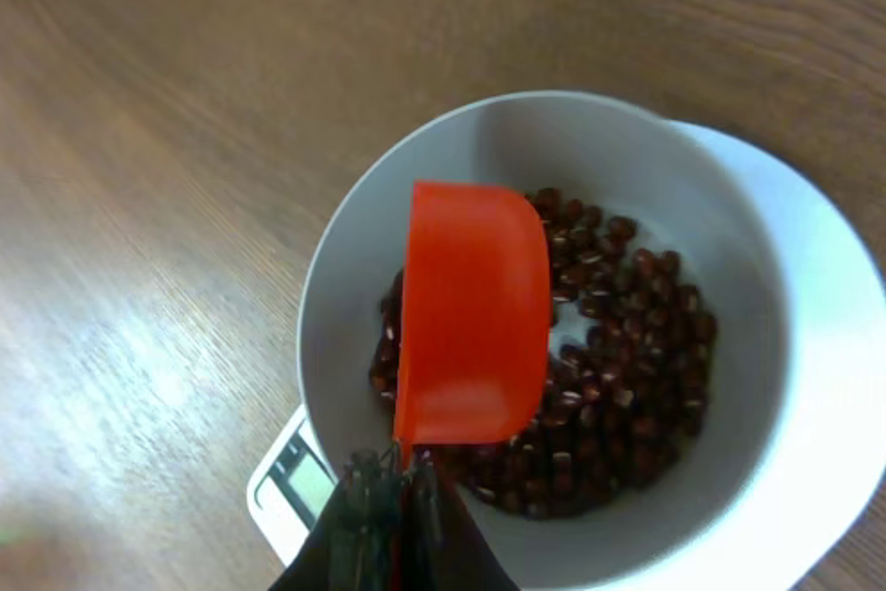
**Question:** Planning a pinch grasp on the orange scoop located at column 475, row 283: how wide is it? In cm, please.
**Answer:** 2.8

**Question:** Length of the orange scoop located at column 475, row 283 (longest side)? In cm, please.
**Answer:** 5.1

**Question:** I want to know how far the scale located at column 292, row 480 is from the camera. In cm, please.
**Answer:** 23.6

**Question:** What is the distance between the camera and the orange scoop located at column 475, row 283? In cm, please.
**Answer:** 10.8

